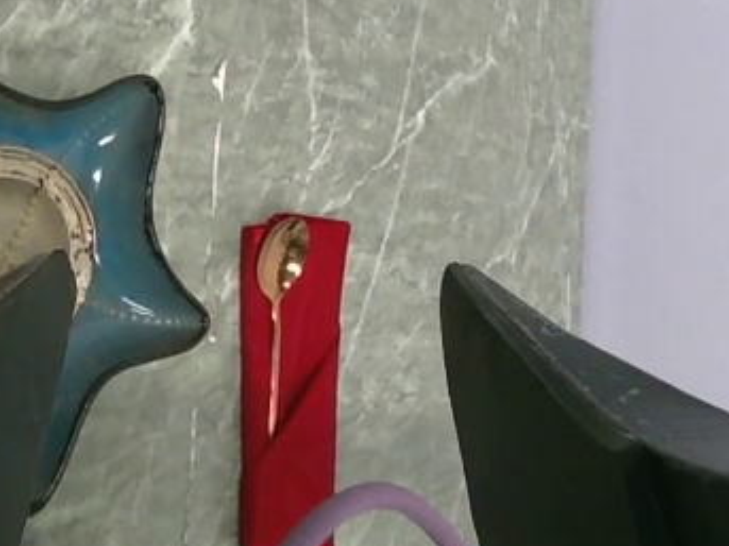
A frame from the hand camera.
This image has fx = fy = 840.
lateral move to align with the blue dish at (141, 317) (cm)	7 to the left
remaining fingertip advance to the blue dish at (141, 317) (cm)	14
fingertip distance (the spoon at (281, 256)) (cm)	39
